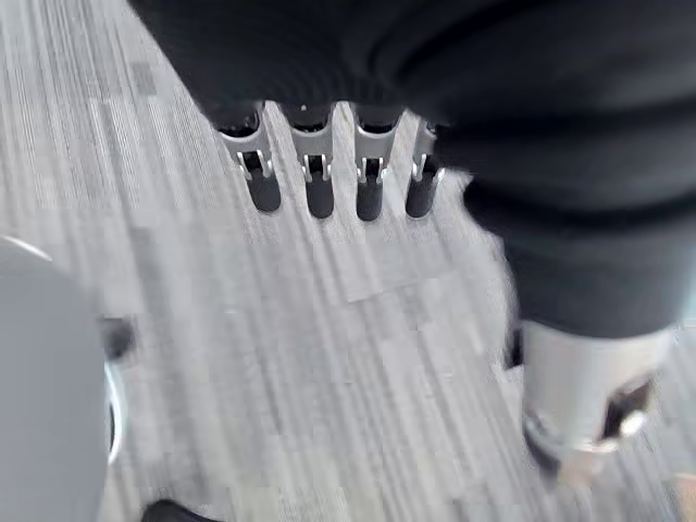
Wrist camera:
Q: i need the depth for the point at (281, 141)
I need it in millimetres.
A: approx. 672 millimetres
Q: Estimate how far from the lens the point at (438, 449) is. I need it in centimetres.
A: approx. 63.5 centimetres
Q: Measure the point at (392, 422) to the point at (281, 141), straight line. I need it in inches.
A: approx. 23.2 inches
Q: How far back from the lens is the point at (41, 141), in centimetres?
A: approx. 50.4 centimetres
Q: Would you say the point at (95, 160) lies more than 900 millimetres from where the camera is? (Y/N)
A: N
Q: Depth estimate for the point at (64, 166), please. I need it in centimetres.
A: approx. 50.9 centimetres
